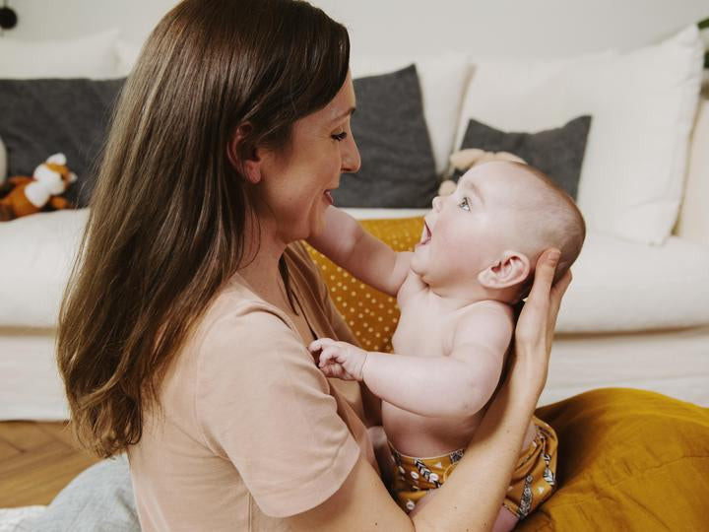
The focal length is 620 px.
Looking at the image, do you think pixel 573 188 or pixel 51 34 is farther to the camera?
pixel 51 34

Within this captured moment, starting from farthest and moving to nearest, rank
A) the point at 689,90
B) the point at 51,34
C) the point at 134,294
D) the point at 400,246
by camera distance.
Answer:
1. the point at 51,34
2. the point at 689,90
3. the point at 400,246
4. the point at 134,294

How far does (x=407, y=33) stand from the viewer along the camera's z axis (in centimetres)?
294

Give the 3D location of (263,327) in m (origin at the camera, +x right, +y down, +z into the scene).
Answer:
(-0.09, 0.06, 0.60)

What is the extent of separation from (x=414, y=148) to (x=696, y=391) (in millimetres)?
1320

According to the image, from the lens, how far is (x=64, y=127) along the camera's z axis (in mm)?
2396

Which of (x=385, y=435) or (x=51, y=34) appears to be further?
(x=51, y=34)

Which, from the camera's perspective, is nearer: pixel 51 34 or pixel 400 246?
pixel 400 246

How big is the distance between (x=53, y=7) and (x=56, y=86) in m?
0.89

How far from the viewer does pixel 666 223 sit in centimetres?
202

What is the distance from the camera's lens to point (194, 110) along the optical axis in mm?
625

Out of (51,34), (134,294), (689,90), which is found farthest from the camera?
(51,34)

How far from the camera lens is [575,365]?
6.41ft

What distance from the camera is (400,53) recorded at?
117 inches

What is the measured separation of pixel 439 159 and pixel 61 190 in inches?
59.1

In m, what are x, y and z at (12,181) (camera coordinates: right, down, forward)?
(-1.26, -0.31, 2.29)

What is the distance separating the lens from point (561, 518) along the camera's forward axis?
80cm

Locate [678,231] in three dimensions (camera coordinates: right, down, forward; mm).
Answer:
(1123, -121, 2141)

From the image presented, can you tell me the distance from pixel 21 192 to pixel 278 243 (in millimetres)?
1807

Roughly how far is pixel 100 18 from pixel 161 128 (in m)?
2.80

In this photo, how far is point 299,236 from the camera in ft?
2.65

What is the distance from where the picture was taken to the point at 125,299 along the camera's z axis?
67cm

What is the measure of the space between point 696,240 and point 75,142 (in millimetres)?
2279
